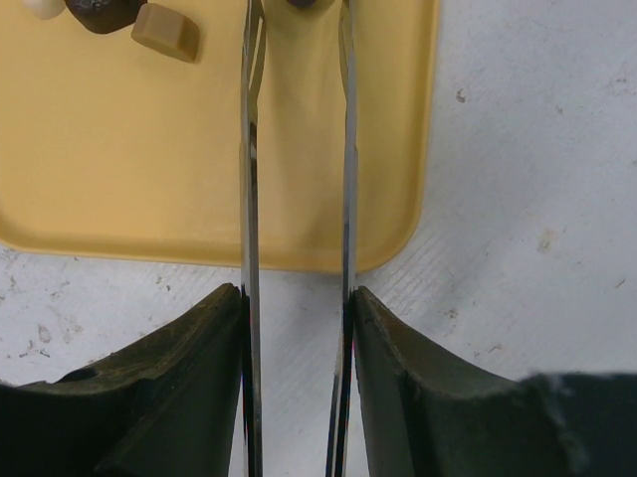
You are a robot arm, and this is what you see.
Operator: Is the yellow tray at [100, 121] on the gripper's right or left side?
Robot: left
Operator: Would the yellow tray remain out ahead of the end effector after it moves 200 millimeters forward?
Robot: no
